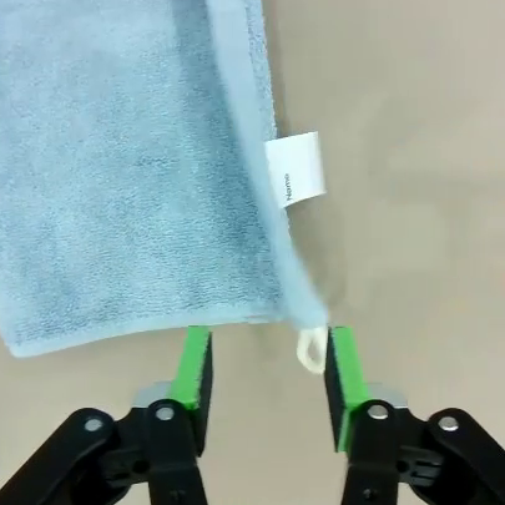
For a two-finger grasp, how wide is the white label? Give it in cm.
2.6 cm
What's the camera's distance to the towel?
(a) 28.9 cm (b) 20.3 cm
b
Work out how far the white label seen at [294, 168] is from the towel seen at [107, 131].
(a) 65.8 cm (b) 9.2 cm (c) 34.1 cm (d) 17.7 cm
b
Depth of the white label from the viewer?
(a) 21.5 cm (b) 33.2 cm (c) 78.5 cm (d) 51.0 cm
a
